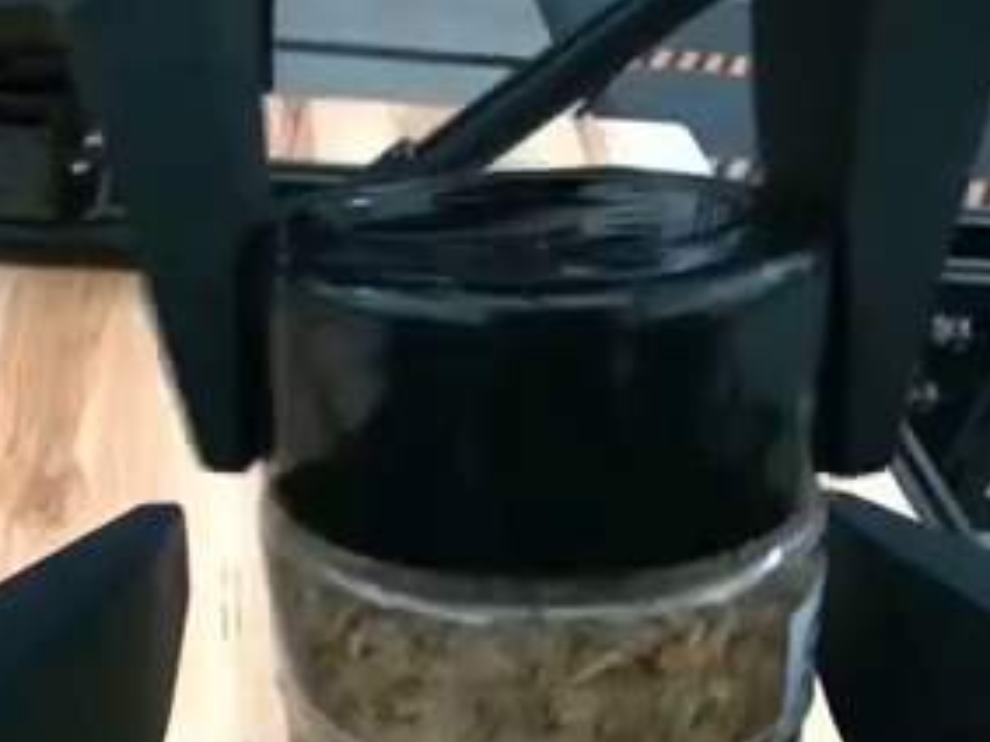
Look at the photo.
**How wide should I open the fingers to get around the black lid located at [547, 327]?**
3.7 centimeters

**How far off is the black lid located at [547, 327] from whoever took this picture?**
6.9 centimeters

